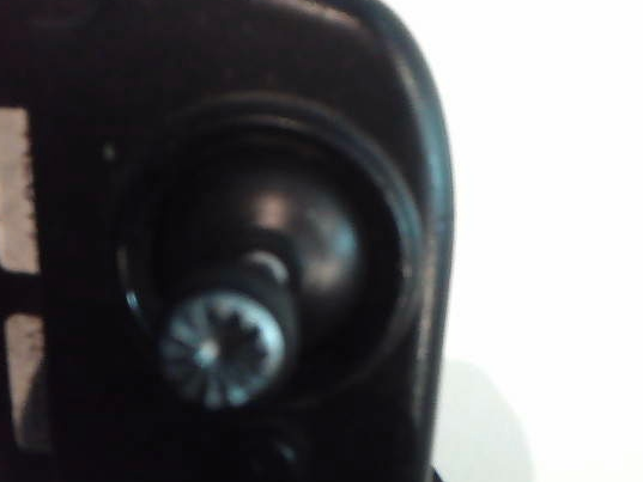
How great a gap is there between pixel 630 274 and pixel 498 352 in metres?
0.03

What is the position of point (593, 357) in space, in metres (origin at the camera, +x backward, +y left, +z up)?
(-0.098, -0.050, -0.021)

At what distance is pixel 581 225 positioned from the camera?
9.1 centimetres

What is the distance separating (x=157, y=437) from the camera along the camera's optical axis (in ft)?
0.20

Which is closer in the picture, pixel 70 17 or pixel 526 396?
pixel 70 17

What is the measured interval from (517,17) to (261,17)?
0.05 metres

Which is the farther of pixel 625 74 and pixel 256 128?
pixel 625 74

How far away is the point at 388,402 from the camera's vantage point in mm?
61

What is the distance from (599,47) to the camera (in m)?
0.08

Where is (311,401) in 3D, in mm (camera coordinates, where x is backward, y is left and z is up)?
(-60, 1, -18)

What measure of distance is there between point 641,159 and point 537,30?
2.8cm

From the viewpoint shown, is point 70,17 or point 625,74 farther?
point 625,74

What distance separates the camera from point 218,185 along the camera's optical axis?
0.186 ft

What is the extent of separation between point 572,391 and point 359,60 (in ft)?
0.26

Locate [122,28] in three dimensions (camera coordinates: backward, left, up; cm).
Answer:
(-5.4, 1.9, 2.1)

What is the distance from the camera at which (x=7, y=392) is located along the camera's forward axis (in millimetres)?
66

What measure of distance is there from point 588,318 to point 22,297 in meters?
0.09

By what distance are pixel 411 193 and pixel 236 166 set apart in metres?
0.02

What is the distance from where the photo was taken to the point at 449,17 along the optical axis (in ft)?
0.27

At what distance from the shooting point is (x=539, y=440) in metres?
0.10

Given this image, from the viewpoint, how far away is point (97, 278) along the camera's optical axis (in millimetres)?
58
